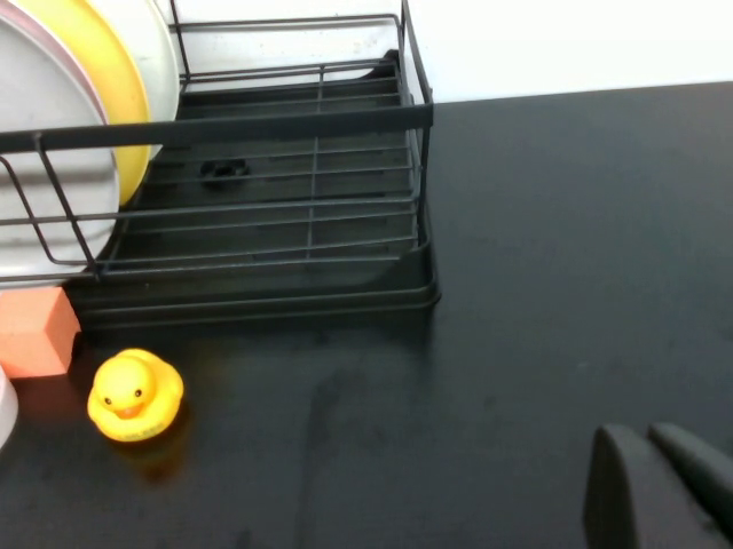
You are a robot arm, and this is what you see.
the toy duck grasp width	0.046 metres
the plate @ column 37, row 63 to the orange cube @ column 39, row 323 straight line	0.150 metres
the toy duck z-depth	0.352 metres
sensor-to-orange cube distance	0.386 metres
